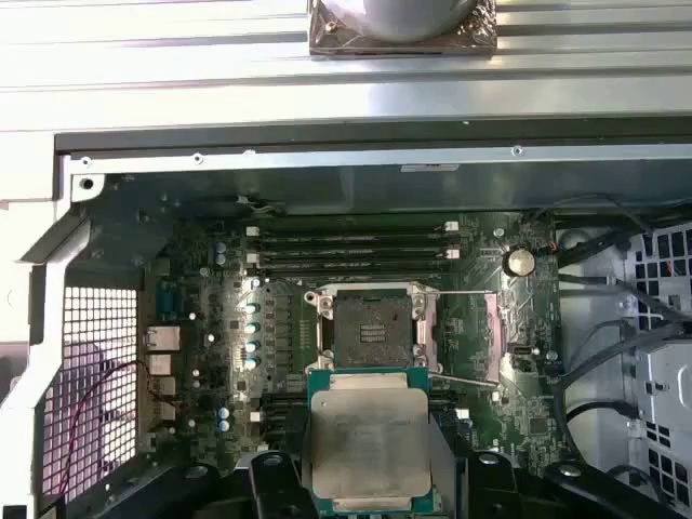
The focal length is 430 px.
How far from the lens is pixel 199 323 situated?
1.077ft

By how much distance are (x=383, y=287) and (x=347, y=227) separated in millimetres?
53

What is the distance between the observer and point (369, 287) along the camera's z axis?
32.6cm

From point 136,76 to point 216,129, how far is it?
24.4 centimetres

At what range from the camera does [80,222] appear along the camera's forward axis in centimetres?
20.1

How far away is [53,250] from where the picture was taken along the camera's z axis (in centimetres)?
20.0

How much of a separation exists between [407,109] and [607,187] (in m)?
0.169

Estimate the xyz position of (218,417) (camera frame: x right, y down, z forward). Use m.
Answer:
(-0.093, 0.115, 0.319)

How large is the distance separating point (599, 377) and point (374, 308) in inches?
7.30

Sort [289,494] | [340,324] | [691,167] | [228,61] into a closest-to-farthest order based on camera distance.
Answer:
[289,494]
[691,167]
[340,324]
[228,61]

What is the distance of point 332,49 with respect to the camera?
14.14 inches

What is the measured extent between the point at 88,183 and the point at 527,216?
290mm

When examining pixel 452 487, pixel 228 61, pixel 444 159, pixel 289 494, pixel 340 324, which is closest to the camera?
pixel 289 494

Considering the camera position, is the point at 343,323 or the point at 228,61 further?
the point at 228,61

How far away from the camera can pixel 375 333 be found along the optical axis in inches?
12.69

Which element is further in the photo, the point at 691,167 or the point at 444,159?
the point at 691,167

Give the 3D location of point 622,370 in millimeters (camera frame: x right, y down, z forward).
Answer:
(218, 83, 333)

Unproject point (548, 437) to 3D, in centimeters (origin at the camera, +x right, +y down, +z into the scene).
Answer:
(15.3, 12.9, 31.7)

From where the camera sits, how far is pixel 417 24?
1.107 ft

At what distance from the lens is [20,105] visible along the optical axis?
36.3 centimetres

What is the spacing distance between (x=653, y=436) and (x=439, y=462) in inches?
10.72

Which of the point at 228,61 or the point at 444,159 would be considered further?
the point at 228,61

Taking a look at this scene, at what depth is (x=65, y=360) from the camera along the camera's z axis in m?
0.220
